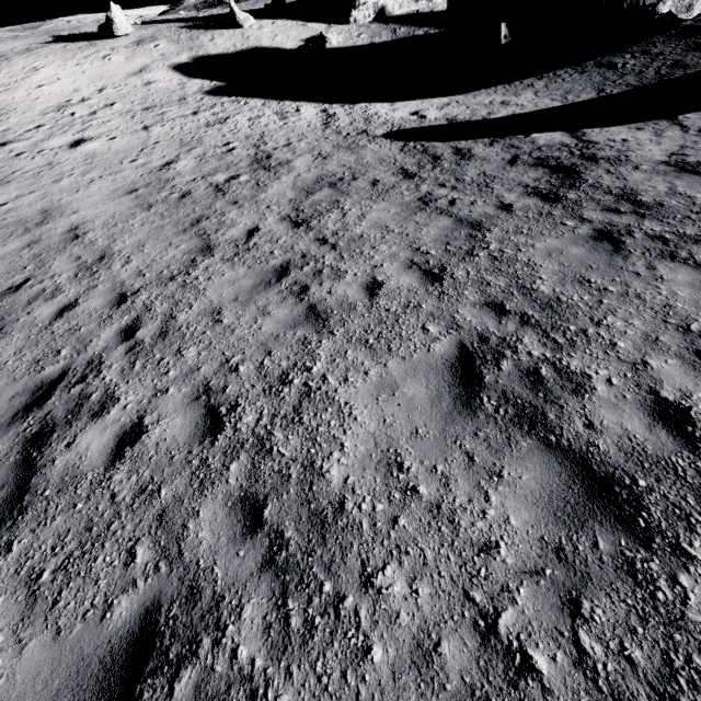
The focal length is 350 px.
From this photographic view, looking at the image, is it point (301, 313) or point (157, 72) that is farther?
point (157, 72)

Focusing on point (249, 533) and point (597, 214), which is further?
point (597, 214)

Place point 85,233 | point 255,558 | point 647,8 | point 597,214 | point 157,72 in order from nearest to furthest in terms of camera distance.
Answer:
point 255,558 < point 597,214 < point 85,233 < point 647,8 < point 157,72

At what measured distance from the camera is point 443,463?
3.38 meters

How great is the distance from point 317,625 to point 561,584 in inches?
71.3

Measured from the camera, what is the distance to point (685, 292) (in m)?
4.66

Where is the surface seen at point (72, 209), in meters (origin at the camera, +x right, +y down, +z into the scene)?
(-8.27, -4.19, 10.45)

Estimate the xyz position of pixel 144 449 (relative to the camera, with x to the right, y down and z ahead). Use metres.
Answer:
(-2.38, 1.14, 4.04)

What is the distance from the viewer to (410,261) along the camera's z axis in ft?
21.3

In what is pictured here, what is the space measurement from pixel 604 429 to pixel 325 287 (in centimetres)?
442

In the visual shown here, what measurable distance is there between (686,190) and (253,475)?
31.7 feet

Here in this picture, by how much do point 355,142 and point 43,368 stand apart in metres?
13.1

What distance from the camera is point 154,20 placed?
106 feet

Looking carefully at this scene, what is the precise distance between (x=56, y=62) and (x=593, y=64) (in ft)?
104

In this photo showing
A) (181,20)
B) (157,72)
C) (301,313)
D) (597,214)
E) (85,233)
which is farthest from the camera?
(181,20)

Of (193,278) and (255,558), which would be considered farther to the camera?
(193,278)

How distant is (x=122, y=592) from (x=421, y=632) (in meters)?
2.48

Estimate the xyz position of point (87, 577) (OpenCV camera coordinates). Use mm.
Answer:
(-2325, 2006, 3094)

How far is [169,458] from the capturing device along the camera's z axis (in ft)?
12.8

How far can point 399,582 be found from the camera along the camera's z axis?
2.70 m

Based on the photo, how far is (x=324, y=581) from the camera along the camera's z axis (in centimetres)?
278

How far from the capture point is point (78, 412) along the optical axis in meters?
4.64

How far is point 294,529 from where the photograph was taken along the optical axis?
3.11m
